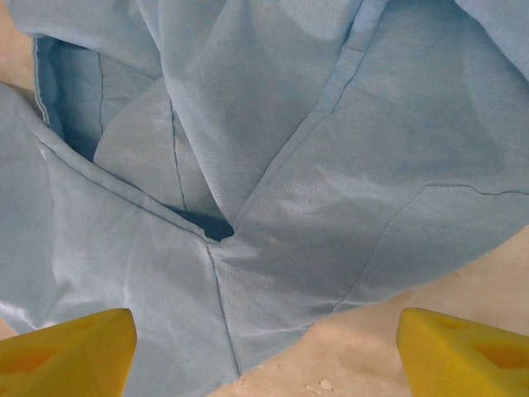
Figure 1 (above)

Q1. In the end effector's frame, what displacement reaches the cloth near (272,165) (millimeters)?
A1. right by 4 mm, up by 12 mm, forward by 102 mm

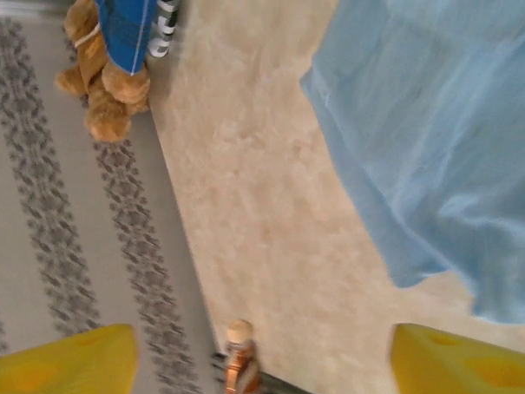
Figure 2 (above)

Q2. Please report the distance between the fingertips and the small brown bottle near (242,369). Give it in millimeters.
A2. 427 mm

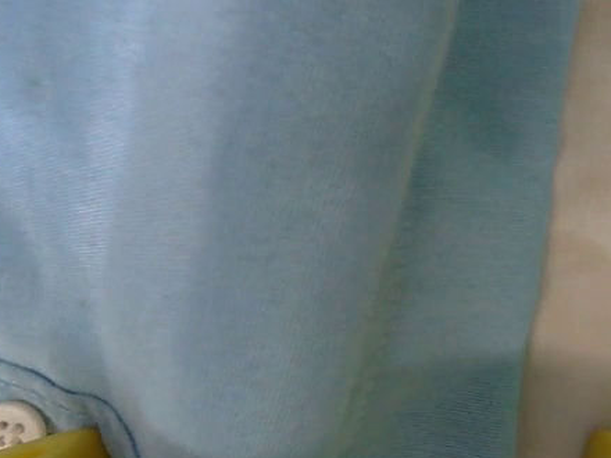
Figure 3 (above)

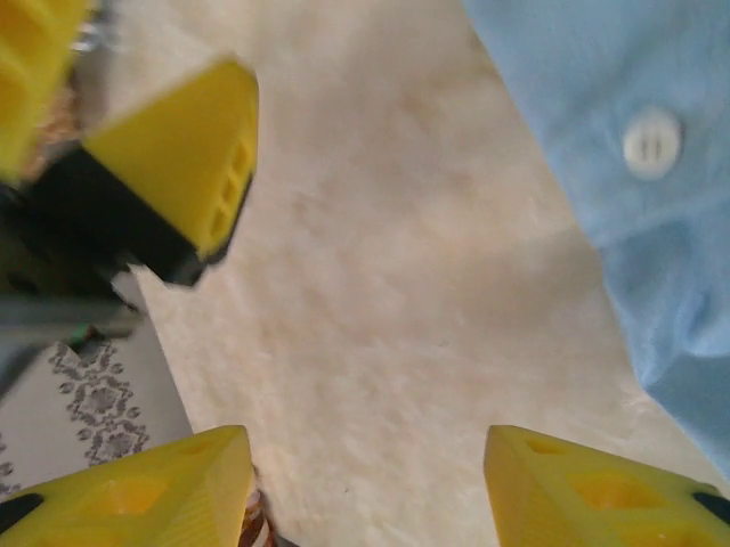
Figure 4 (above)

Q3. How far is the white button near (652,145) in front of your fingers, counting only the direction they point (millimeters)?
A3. 58 mm

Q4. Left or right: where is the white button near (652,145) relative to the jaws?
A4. right

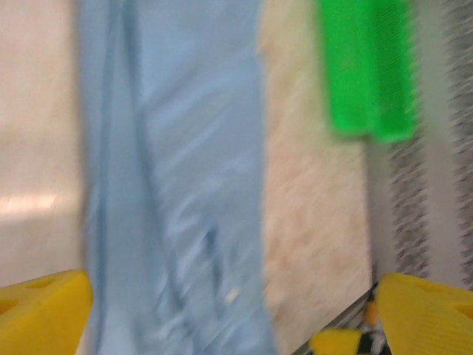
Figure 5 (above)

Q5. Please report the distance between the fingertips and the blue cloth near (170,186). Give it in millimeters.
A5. 223 mm

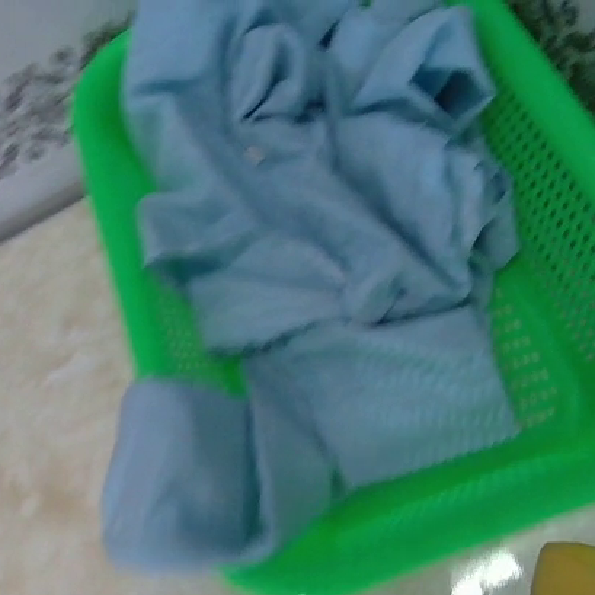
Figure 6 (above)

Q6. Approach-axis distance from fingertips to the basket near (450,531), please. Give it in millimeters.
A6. 123 mm

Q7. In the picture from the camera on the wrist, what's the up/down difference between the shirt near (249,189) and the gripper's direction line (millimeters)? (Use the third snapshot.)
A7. up by 49 mm

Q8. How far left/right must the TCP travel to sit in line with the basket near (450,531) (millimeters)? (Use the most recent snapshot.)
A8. right by 83 mm

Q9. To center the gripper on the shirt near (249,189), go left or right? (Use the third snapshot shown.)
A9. left

